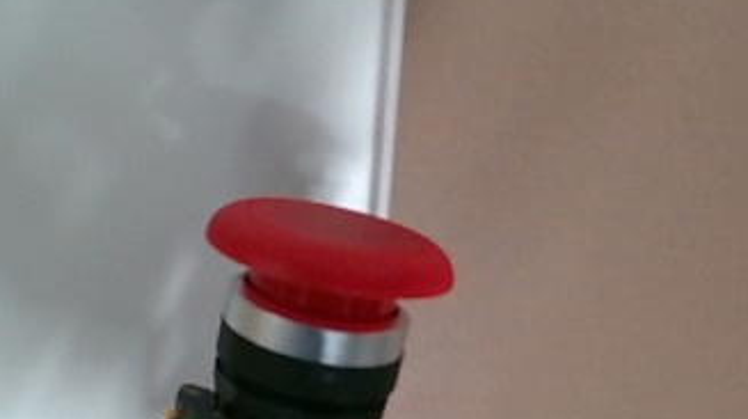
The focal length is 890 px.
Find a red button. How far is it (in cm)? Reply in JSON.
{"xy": [328, 248], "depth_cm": 13.4}
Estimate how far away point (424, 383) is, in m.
0.361
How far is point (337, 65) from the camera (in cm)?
24.4
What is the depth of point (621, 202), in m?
0.355
